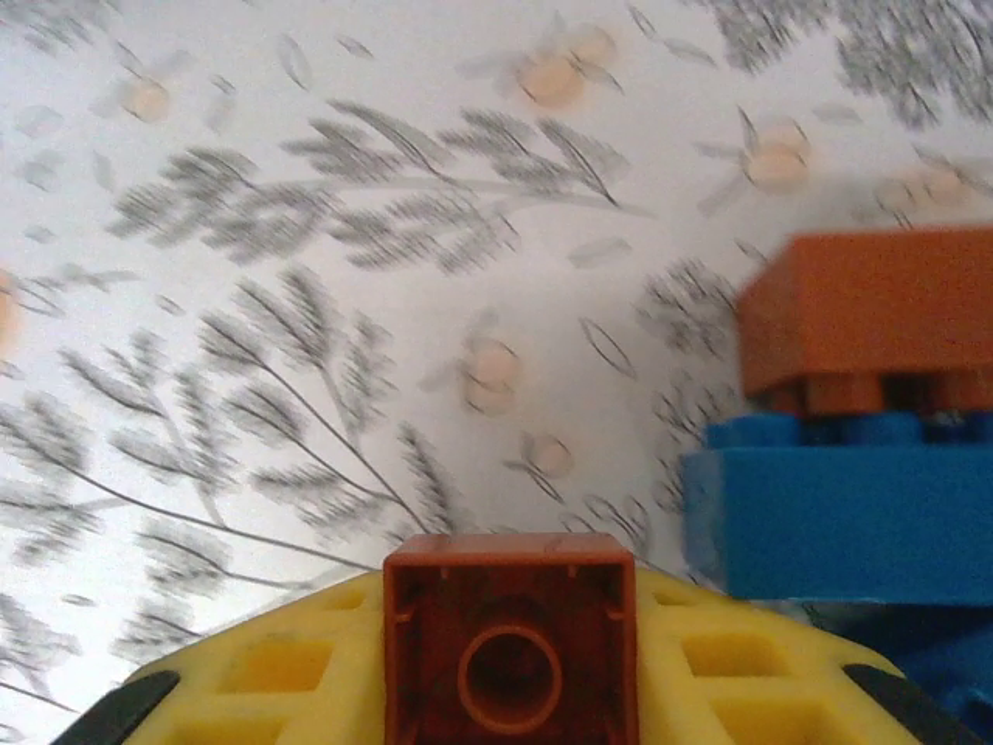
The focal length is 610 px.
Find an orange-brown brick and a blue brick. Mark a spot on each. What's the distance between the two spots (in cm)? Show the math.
Orange-brown brick: at (511, 613), depth ≈ 7.6 cm
Blue brick: at (846, 514), depth ≈ 7.6 cm
Difference in the image plane ≈ 4.4 cm
Depth difference = 7.6 - 7.6 = 0.0 cm
Straight-line distance = sqrt(difference in the image plane^2 + depth difference^2) = sqrt(4.4^2 + 0.0^2) = 4.4 cm
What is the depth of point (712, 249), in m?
0.114
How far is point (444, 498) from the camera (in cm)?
11.2
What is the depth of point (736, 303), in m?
0.112
